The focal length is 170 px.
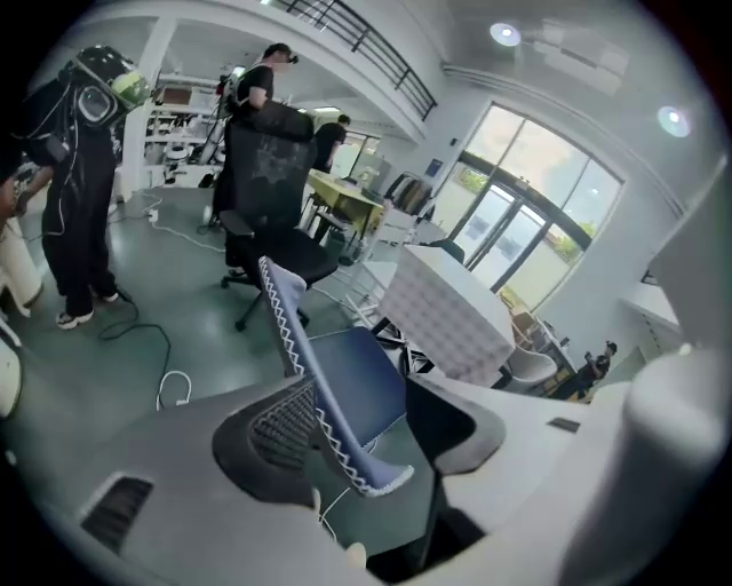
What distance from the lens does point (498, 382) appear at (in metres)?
0.70

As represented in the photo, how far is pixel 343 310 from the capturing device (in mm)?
1403

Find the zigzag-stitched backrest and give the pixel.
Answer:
(300, 333)

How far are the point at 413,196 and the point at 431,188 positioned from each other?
0.49 m

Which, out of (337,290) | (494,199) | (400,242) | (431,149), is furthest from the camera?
(431,149)

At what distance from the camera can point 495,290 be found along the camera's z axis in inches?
133.95

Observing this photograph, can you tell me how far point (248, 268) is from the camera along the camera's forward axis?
665mm

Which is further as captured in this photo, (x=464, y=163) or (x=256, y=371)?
(x=464, y=163)

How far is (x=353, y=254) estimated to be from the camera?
2071 millimetres

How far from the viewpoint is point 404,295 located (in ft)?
2.92

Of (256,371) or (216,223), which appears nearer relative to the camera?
(256,371)

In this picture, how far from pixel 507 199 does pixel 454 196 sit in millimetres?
1246

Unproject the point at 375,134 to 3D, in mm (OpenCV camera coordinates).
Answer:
(330, -4924, 4272)

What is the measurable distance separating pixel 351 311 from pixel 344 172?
5418 millimetres

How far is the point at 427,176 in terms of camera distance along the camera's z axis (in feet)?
12.21

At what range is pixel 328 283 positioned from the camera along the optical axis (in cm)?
158.6

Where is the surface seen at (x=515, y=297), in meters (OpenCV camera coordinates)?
(3.314, 0.102, 3.117)

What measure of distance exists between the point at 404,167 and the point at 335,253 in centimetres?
401.3
